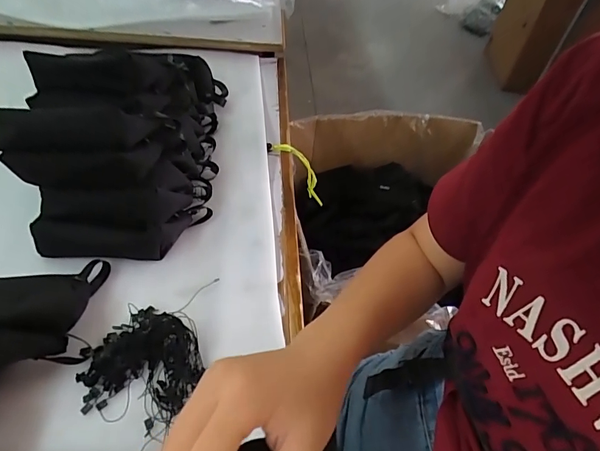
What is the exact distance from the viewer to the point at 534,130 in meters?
0.256

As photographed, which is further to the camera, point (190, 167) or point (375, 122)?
point (375, 122)

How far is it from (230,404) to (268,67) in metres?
0.767

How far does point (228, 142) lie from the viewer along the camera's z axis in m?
0.664

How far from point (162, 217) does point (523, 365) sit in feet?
1.353

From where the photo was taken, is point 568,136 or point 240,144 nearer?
point 568,136

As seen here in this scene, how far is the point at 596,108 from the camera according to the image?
0.227 metres

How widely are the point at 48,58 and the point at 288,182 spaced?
1.206ft

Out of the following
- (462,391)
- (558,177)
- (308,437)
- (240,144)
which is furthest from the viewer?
(240,144)

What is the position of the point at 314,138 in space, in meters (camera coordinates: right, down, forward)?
(0.040, -0.233, 1.081)

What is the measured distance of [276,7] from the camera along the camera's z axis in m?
1.005

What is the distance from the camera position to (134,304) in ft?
1.590

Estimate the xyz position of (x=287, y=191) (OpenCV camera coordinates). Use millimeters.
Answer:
(-20, -54, 641)

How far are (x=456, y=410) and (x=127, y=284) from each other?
0.390 m

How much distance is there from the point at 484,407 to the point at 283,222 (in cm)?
37.8

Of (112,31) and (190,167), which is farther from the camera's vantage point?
(112,31)

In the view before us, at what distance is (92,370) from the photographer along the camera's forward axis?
0.423m

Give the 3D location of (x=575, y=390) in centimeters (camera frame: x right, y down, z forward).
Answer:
(15.6, 9.3, 22.8)

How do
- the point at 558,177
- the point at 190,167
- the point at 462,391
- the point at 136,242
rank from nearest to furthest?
the point at 558,177 < the point at 462,391 < the point at 136,242 < the point at 190,167

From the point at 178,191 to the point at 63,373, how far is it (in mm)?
245

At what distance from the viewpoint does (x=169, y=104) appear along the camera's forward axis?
0.573 meters

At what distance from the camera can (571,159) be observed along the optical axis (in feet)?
0.768

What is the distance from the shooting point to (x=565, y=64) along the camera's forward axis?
24.8 cm
